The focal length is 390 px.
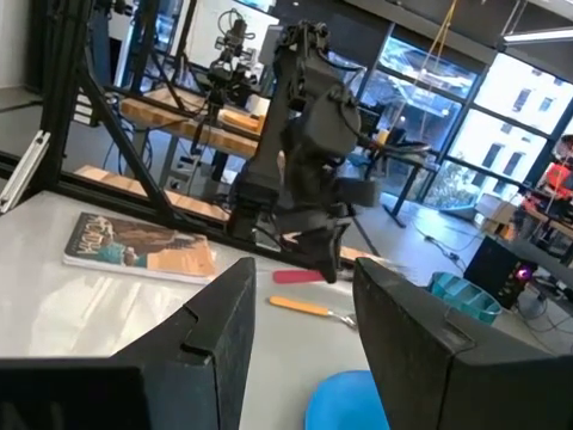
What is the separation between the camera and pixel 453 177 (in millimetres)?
4848

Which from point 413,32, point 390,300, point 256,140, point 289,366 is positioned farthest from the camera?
point 413,32

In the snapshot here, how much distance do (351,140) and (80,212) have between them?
48.5cm

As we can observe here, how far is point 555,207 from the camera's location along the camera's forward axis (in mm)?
3593

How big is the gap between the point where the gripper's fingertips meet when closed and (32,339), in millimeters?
405

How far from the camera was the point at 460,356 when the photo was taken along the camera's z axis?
0.190 ft

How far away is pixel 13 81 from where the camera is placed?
3.631 m

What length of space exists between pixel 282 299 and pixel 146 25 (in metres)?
1.811

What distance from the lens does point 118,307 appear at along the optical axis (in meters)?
0.481

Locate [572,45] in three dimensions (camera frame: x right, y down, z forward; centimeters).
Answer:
(319.8, -188.9, 439.4)

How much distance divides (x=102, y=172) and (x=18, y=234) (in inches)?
11.99

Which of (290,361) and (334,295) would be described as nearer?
(290,361)

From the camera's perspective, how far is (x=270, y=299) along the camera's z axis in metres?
0.616

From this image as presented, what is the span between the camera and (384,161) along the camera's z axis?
4447 millimetres

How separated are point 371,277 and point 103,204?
70.0cm

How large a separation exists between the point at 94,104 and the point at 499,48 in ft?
15.865

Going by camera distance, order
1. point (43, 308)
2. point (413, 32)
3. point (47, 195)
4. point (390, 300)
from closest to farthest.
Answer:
point (390, 300)
point (43, 308)
point (47, 195)
point (413, 32)

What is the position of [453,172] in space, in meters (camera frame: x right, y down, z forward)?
(2.040, -0.520, 4.823)

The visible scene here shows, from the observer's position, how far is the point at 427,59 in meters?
4.350

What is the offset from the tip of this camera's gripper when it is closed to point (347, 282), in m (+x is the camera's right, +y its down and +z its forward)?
(0.115, 0.117, 0.679)

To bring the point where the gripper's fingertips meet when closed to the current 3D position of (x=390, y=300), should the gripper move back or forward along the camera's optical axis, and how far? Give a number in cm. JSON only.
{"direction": "back", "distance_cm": 3.0}

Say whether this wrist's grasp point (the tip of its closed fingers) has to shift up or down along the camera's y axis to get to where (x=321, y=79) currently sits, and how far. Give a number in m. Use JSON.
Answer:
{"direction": "up", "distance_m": 0.189}

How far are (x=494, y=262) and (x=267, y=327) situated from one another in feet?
10.914

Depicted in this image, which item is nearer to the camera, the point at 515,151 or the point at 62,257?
the point at 62,257

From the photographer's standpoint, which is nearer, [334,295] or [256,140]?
[334,295]

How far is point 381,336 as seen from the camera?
86 millimetres

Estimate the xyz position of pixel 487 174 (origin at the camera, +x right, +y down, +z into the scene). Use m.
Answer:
(2.483, -0.495, 4.859)
